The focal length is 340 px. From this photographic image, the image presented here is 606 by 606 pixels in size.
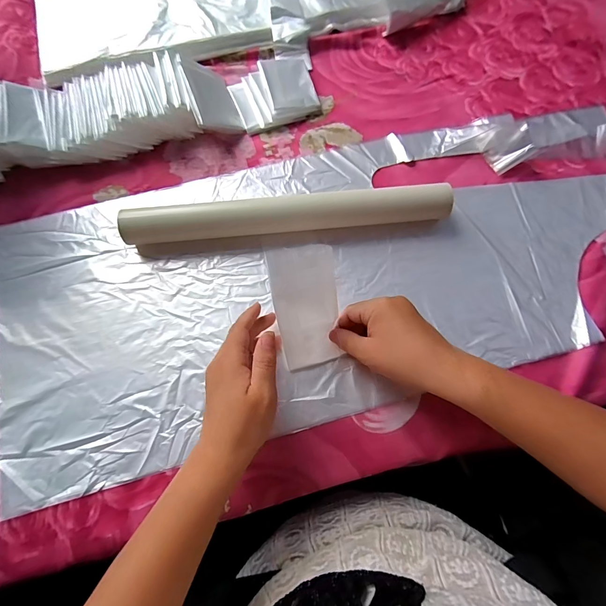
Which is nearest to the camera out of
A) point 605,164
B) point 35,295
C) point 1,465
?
point 1,465

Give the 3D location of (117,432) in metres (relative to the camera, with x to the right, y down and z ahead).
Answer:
(-0.182, 0.128, 0.335)

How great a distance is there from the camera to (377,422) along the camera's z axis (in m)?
0.334

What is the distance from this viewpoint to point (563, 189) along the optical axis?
0.408 m

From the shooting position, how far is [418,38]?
0.487m

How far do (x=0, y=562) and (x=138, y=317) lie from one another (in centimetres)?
24.4

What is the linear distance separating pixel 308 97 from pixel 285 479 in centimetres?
45.1

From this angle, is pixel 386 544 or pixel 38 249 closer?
pixel 386 544

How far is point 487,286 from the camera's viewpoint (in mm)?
376

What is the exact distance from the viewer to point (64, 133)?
39.5cm

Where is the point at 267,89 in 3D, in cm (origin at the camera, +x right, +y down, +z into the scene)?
(-4.6, -27.5, 43.7)

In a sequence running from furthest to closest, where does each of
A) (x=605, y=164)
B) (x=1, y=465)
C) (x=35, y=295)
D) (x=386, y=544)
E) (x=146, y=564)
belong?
(x=605, y=164) > (x=35, y=295) > (x=1, y=465) > (x=386, y=544) > (x=146, y=564)

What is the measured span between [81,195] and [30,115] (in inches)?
4.10

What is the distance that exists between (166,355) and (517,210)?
431 millimetres

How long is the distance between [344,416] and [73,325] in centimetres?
30.1

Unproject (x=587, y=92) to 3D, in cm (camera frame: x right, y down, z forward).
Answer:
(37.4, -27.7, 44.8)

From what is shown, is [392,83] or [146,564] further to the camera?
[392,83]

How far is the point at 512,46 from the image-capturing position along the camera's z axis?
477 millimetres

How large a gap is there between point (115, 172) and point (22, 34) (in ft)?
0.885

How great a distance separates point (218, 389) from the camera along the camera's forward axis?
10.95 inches

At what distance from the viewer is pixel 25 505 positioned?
315 millimetres

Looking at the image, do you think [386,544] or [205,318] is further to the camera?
[205,318]

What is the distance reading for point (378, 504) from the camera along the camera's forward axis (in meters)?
0.346
